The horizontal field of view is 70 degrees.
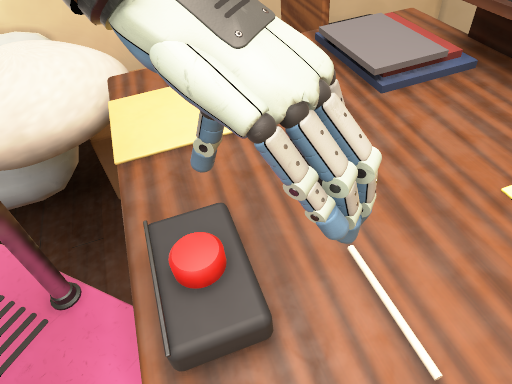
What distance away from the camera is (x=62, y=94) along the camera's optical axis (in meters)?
0.963

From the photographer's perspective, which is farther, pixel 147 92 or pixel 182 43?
pixel 147 92

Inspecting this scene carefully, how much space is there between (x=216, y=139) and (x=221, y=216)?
29.2cm

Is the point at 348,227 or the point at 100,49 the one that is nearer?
the point at 348,227

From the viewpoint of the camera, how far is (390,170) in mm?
612

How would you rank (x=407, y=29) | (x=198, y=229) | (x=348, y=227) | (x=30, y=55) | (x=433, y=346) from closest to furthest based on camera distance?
(x=348, y=227) < (x=433, y=346) < (x=198, y=229) < (x=407, y=29) < (x=30, y=55)

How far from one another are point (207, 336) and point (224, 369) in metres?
0.053

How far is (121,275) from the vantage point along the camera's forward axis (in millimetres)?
1408

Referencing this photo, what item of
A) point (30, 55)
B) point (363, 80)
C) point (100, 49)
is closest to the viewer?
point (363, 80)

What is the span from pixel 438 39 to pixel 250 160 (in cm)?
56.8

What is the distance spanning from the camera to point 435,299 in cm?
44.6

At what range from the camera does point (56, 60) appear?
1016 mm

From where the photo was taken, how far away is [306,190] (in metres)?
0.153

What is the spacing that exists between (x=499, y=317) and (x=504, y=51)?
0.704 metres

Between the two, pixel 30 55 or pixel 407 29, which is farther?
pixel 30 55

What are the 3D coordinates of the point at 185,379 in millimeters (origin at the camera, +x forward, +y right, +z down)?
(404, -78, 206)

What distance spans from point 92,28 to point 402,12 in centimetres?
147.3

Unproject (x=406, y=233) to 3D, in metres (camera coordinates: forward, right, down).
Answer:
(0.518, 0.212, 0.059)

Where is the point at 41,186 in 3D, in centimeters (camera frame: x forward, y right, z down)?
(128.7, -75.2, -1.9)

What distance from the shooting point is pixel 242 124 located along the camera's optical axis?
0.138m

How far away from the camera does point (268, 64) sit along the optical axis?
142 mm

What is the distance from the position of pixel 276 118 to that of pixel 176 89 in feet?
0.135

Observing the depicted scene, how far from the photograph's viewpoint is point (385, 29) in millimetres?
892
